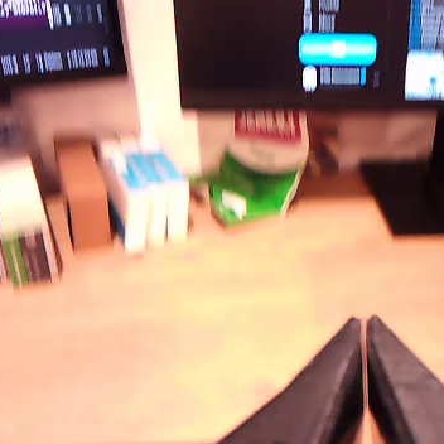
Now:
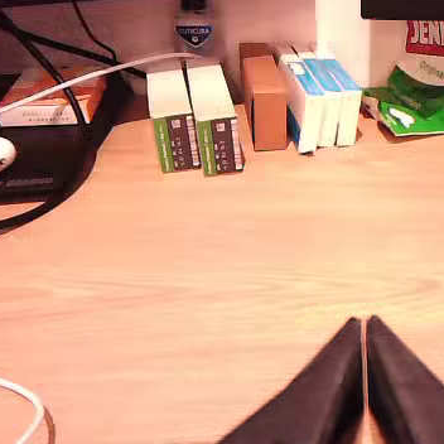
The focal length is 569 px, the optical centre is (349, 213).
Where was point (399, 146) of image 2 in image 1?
[233, 233]
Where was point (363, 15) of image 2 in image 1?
[185, 107]
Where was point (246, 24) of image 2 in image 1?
[61, 114]
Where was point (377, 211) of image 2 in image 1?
[213, 308]
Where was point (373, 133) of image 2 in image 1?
[206, 221]
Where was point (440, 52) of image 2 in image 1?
[267, 138]
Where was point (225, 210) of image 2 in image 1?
[39, 327]
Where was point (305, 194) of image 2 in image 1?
[134, 298]
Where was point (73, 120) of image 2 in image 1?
out of view
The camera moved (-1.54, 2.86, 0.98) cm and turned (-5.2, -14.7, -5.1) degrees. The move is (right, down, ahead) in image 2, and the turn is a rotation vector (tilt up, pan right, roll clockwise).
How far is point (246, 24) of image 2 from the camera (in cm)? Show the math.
Match in image 1: (61, 114)
Lens distortion: small
Without the rotation = (61, 114) rotated by (5.2, 14.7, 5.1) degrees = (234, 53)
Parallax in y = 53 − 24 = 29 px
Pixels from centre = 53 − 213 = -160 px
Depth = (focal length × move down − pixels from centre × move ahead) / parallax = (569 × 2.86 − (-160) × 0.98) / 29 = (1627.34 − (-156.8)) / 29 = 1784.14 / 29 = 61.5 cm
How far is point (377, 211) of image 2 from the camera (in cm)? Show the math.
Match in image 1: (213, 308)
Lens distortion: small
Without the rotation = (213, 308) rotated by (5.2, 14.7, 5.1) degrees = (357, 248)
Parallax in y = 248 − 211 = 37 px
Pixels from centre = 248 − 213 = 35 px
Depth = (focal length × move down − pixels from centre × move ahead) / parallax = (569 × 2.86 − 35 × 0.98) / 37 = (1627.34 − 34.3) / 37 = 1593.04 / 37 = 43.1 cm
